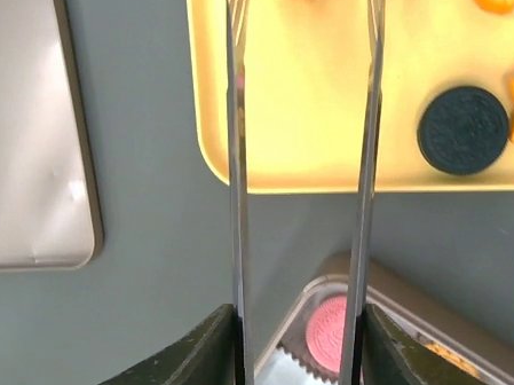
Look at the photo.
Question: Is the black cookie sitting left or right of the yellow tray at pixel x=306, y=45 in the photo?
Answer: right

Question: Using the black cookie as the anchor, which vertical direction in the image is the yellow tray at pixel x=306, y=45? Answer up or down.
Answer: up

